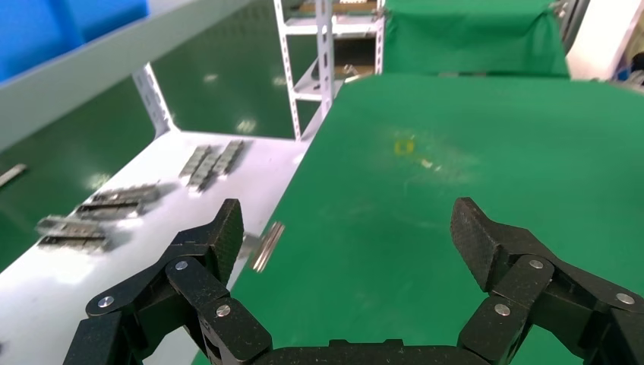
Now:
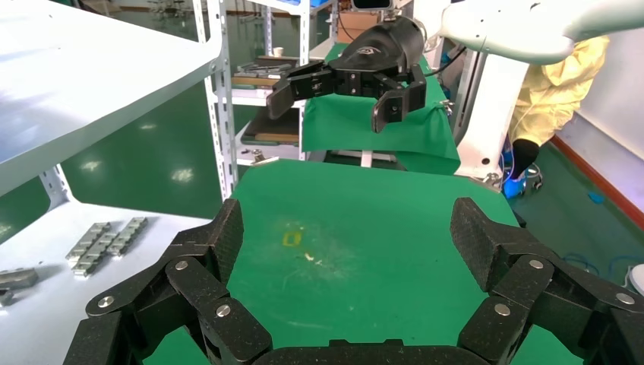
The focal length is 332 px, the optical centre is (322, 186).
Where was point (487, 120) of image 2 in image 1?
[601, 30]
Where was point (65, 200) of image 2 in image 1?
[167, 129]
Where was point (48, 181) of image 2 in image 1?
[152, 110]
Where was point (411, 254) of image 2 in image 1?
[544, 160]
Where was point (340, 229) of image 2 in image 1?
[455, 137]
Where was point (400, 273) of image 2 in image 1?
[535, 178]
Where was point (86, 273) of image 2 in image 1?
[198, 190]
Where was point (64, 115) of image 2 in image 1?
out of view
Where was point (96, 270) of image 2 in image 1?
[206, 187]
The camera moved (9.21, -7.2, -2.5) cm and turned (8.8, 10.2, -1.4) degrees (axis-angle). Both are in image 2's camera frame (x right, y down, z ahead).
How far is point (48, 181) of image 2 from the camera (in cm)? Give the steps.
Same point in image 1: (152, 110)
Lens distortion: small
Without the rotation = (152, 110) rotated by (-8.8, -10.2, 1.4) degrees = (76, 151)
Parallax in y = 151 - 181 = -30 px
Pixels from centre = 151 - 186 = -35 px
Depth = (focal length × move down - pixels from centre × move ahead) / parallax = (332 × (-7.2) - (-35) × (-2.5)) / (-30) = (-2390.4 - 87.5) / (-30) = -2477.9 / (-30) = 82.6 cm
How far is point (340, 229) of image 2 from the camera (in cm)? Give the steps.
Same point in image 1: (455, 137)
Lens distortion: small
Without the rotation = (455, 137) rotated by (-8.8, -10.2, 1.4) degrees = (390, 192)
Parallax in x = 390 - 340 = 50 px
Pixels from centre = 390 - 322 = 68 px
Depth = (focal length × move right - pixels from centre × move ahead) / parallax = (332 × 9.21 - 68 × (-2.5)) / 50 = (3057.72 - (-170)) / 50 = 3227.72 / 50 = 64.6 cm
